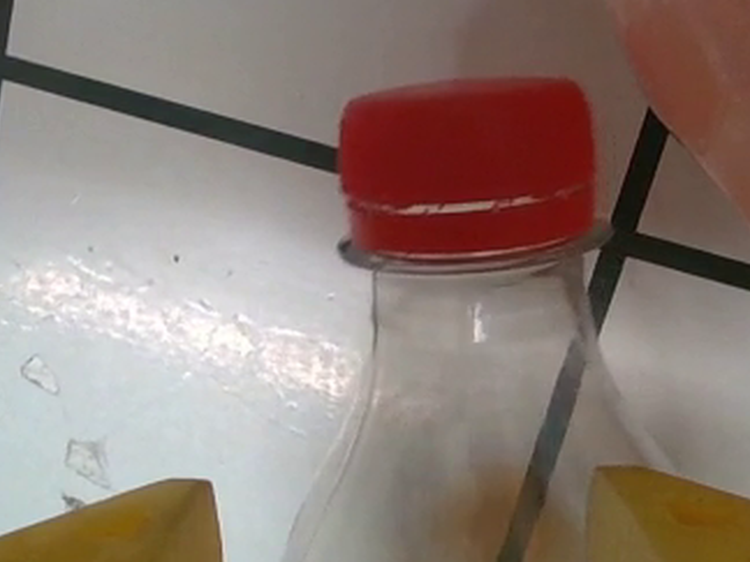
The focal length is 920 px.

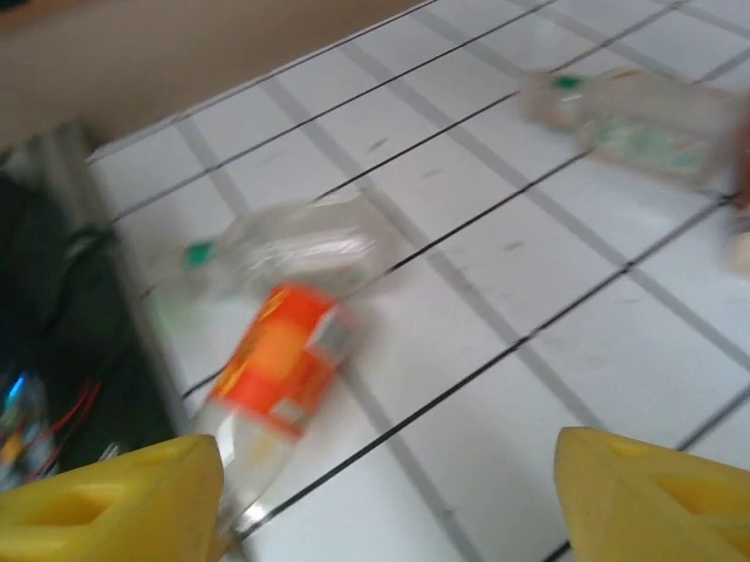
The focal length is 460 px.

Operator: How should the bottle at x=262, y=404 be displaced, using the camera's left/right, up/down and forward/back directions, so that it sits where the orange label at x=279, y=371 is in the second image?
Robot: Right by 8 mm, up by 16 mm, forward by 6 mm
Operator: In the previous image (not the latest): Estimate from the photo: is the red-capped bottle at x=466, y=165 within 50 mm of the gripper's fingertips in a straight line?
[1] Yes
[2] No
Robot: 1
